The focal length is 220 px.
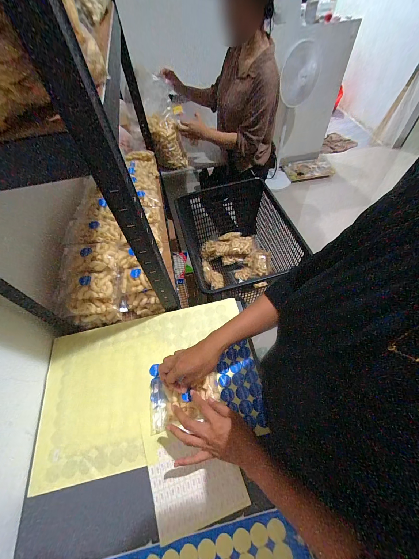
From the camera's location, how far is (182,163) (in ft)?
3.78

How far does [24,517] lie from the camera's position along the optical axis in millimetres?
370

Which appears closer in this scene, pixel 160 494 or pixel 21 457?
pixel 160 494

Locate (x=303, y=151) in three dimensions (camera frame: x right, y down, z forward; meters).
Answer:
(0.944, -1.242, 2.328)

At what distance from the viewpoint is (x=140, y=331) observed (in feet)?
1.84

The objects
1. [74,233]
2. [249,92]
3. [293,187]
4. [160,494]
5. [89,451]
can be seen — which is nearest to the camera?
[160,494]

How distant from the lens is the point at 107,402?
1.551 ft

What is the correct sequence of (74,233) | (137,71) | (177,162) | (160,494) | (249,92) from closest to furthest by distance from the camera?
(160,494) < (74,233) < (137,71) < (249,92) < (177,162)

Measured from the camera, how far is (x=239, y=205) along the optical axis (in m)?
1.12

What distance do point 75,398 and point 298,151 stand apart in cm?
261.0

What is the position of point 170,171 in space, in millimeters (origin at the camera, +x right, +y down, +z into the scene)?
(-187, -513, 1162)

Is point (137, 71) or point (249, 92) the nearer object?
point (137, 71)

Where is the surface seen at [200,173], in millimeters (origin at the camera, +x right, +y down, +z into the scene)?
(-42, -530, 1215)

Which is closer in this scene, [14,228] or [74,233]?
[14,228]

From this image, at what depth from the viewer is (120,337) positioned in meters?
0.56

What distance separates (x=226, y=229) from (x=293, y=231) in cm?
41.9

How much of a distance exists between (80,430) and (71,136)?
0.51 meters

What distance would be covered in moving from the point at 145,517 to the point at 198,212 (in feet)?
3.42

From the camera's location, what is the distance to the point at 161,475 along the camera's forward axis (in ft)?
1.27

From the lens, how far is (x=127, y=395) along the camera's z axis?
1.564 feet

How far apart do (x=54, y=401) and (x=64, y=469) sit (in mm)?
139

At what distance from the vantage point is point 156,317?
580 millimetres

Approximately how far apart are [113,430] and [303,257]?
2.499ft
